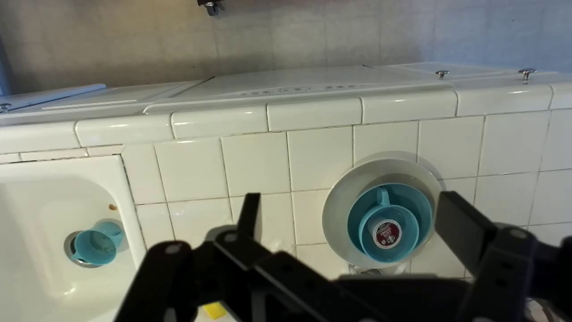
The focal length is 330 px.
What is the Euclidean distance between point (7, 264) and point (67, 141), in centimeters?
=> approximately 31.6 centimeters
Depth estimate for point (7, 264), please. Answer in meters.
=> approximately 0.648 meters
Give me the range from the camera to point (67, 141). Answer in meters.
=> approximately 0.549 meters
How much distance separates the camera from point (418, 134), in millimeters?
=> approximately 553 millimeters
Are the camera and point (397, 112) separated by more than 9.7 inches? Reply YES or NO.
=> YES
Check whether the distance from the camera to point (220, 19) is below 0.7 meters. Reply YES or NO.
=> NO
